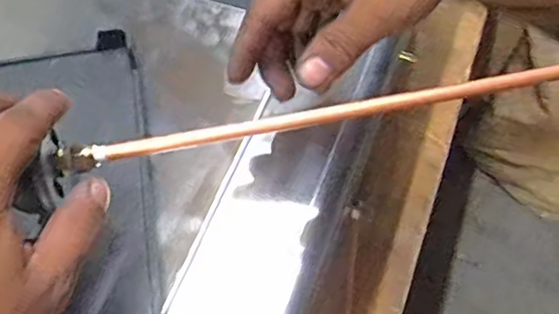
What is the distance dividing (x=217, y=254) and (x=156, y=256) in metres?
0.365

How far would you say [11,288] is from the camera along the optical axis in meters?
0.233

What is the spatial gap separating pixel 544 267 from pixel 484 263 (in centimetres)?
14.3

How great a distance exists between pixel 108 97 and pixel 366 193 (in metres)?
0.370

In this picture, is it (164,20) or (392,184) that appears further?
(392,184)

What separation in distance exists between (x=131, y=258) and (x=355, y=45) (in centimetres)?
17.9

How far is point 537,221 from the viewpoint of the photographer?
1635 millimetres

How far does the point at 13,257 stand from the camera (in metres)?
0.237

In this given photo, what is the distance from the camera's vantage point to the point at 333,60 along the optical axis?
31.1cm

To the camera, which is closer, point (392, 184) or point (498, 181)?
point (392, 184)

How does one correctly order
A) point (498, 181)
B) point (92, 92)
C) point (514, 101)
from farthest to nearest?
point (498, 181) > point (514, 101) > point (92, 92)

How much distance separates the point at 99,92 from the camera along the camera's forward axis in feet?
1.396

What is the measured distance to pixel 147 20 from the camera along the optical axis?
47.3 centimetres

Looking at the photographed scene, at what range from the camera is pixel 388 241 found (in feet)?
2.266

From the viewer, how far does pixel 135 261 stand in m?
0.358

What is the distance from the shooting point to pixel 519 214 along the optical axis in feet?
5.367

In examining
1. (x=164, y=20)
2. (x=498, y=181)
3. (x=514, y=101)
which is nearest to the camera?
(x=164, y=20)

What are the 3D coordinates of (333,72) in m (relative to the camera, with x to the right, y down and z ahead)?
(0.027, -0.043, 0.314)

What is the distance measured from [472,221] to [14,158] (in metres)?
1.488

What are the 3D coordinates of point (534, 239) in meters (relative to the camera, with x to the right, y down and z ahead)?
(0.644, 0.208, 1.588)

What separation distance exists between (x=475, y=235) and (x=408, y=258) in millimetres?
944

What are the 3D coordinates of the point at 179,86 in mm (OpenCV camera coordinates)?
(-75, -53, 451)
